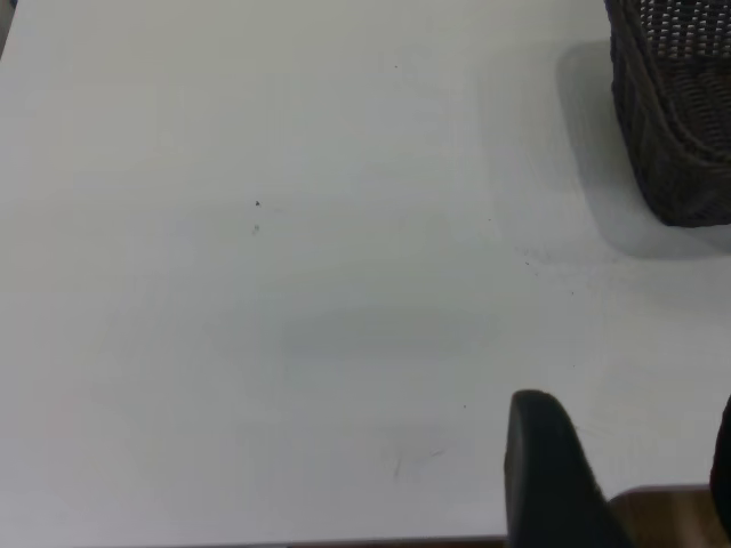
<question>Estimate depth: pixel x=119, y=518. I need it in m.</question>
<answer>0.404 m</answer>
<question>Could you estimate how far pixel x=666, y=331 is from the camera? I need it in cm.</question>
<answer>45.3 cm</answer>
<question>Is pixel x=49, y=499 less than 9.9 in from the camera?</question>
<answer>no</answer>
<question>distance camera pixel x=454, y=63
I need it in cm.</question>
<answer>56.8 cm</answer>
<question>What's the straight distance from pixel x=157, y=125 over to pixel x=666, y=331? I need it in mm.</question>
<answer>396 mm</answer>
